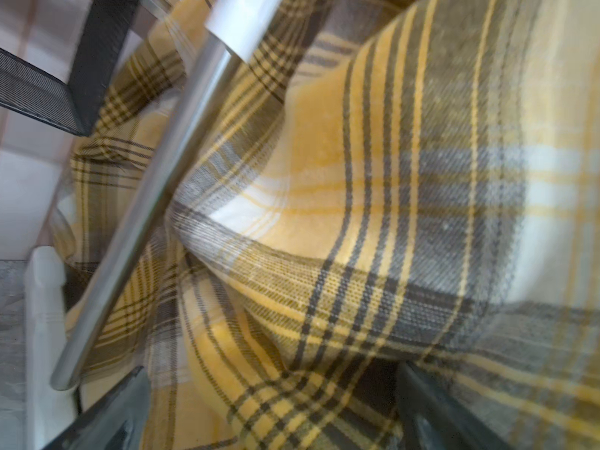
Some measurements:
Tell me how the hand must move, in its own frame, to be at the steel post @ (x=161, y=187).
2.9 inches left; 1.5 inches up; 3.8 inches forward.

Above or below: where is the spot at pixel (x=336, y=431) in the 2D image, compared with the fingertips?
Below.

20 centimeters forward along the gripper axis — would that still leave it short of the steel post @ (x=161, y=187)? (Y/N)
N.

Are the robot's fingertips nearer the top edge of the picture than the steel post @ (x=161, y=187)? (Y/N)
N.

